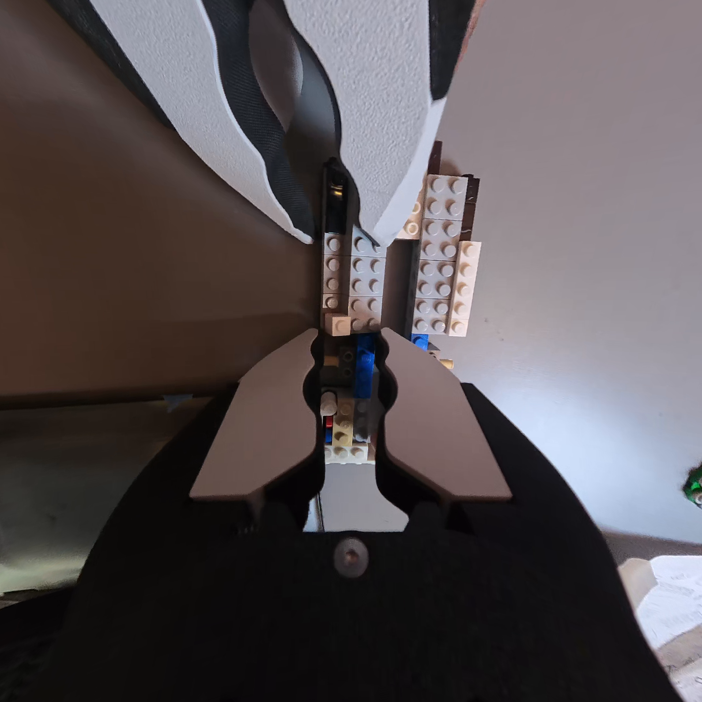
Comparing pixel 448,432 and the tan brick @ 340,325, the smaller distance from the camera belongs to pixel 448,432.
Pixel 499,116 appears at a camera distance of 0.126m.
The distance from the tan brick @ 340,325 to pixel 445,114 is 0.100m.
